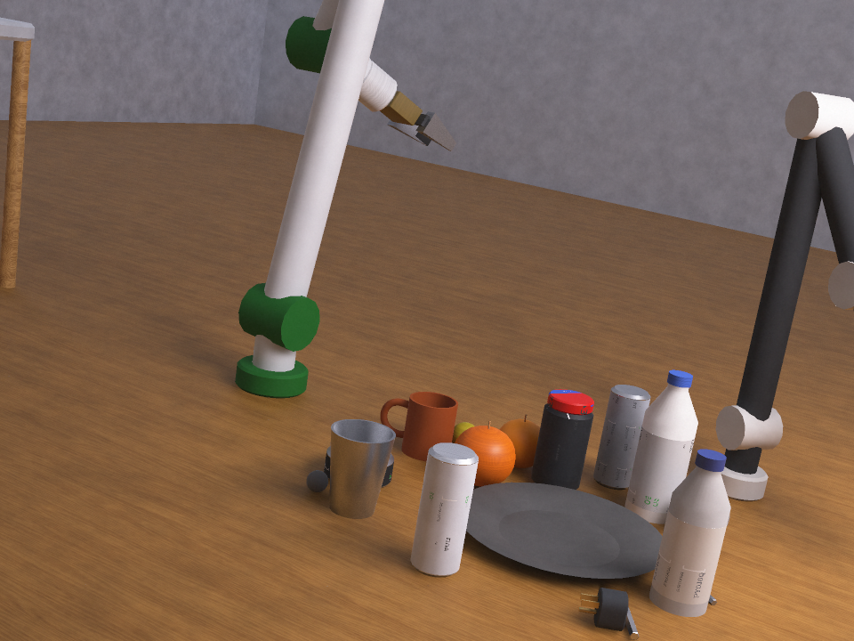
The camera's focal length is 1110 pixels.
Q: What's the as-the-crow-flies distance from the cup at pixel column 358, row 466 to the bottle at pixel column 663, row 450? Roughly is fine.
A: 0.4 metres
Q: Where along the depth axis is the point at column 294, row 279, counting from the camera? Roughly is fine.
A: 1.6 metres
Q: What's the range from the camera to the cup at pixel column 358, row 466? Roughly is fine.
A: 1.3 metres
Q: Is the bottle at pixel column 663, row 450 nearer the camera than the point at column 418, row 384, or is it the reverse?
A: the bottle at pixel column 663, row 450
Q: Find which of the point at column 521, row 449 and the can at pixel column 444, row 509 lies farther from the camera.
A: the point at column 521, row 449
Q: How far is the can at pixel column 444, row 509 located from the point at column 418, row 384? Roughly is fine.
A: 0.7 metres
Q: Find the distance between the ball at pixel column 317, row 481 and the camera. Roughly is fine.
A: 1.3 metres
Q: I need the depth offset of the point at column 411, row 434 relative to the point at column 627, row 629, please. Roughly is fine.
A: 0.4 metres
